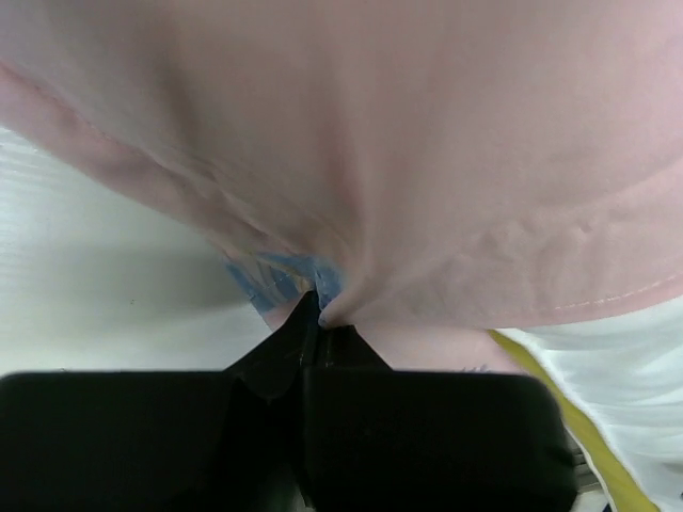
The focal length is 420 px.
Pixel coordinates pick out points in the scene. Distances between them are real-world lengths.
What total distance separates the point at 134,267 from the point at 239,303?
0.114ft

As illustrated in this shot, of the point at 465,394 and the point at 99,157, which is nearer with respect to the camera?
the point at 465,394

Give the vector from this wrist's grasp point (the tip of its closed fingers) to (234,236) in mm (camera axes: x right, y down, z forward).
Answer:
(-27, -24, -23)

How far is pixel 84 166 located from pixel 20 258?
0.101 ft

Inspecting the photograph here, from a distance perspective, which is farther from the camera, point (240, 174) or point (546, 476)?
point (240, 174)

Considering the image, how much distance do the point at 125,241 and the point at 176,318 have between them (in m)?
0.030

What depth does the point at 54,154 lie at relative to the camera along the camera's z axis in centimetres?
10.3

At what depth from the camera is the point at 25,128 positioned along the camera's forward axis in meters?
0.098

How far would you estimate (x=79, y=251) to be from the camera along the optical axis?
0.375 ft

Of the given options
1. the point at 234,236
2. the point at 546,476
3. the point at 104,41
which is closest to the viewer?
the point at 546,476

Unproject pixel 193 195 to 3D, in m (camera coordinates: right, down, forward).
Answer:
(-0.042, -0.018, 0.118)

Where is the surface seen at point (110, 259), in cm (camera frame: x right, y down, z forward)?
(-6.6, 0.0, 11.8)

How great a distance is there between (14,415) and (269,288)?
0.105 metres

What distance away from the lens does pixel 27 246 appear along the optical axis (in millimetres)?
109

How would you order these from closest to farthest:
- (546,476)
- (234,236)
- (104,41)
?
(546,476)
(104,41)
(234,236)

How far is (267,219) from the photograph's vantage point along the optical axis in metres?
0.125

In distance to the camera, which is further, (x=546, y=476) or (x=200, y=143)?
(x=200, y=143)

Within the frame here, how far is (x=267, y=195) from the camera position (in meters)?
0.120

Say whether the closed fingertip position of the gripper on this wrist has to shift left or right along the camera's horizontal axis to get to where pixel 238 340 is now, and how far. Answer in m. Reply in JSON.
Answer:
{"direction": "left", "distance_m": 0.031}

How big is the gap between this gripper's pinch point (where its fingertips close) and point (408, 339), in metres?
0.035

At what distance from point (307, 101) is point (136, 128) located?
0.044 m

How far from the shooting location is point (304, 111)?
0.108 meters

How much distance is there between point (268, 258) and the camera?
131 millimetres

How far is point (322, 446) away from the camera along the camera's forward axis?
31 mm

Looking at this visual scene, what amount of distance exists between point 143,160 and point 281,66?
4.4 cm

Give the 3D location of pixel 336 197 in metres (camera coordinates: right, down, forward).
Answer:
(-0.002, -0.018, 0.123)
